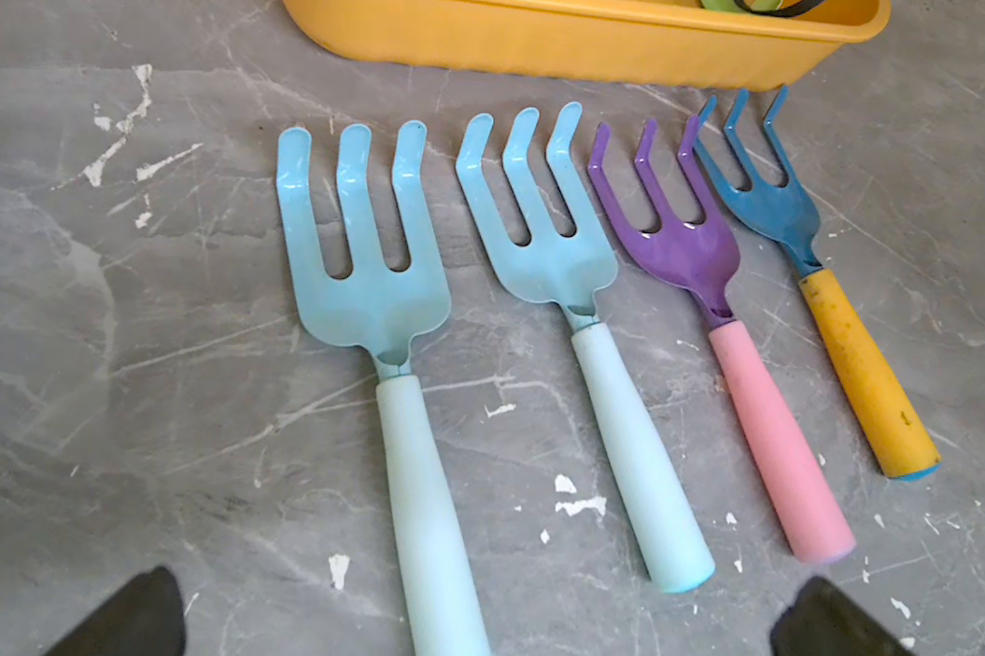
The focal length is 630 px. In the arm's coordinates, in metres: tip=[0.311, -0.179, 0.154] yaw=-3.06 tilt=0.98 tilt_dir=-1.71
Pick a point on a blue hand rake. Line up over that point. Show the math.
Blue hand rake: pixel (372, 310)
Going straight down, the gripper lands at: (338, 607)
Offset right in the picture: about 0.004 m
Offset up in the picture: about 0.103 m
Picture right, in the arm's axes = (cos(yaw), sin(yaw)) = (cos(-3.06), sin(-3.06)) = (-0.997, -0.082)
Picture up, in the arm's axes = (-sin(yaw), cos(yaw)) = (0.082, -0.997)
Move = offset right * picture right + offset up * picture up = 0.004 * (-0.997, -0.082) + 0.103 * (0.082, -0.997) = (0.004, -0.103) m
New position = tip + move = (0.311, -0.179) + (0.004, -0.103) = (0.315, -0.282) m
Distance to move = sqrt(0.004^2 + (-0.103)^2) = 0.103 m
Lined up before the move (within 0.02 m)? 0.103 >= 0.02, so no
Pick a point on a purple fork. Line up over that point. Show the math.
Purple fork: pixel (690, 256)
Going straight down, the gripper lands at: (338, 607)
Offset right in the picture: about 0.166 m
Offset up in the picture: about 0.151 m
Picture right, in the arm's axes = (cos(yaw), sin(yaw)) = (cos(-3.06), sin(-3.06)) = (-0.997, -0.082)
Picture up, in the arm's axes = (-sin(yaw), cos(yaw)) = (0.082, -0.997)
Move = offset right * picture right + offset up * picture up = 0.166 * (-0.997, -0.082) + 0.151 * (0.082, -0.997) = (-0.153, -0.164) m
New position = tip + move = (0.311, -0.179) + (-0.153, -0.164) = (0.158, -0.343) m
Distance to move = sqrt((-0.153)^2 + (-0.164)^2) = 0.224 m
Lined up before the move (within 0.02 m)? 0.224 >= 0.02, so no
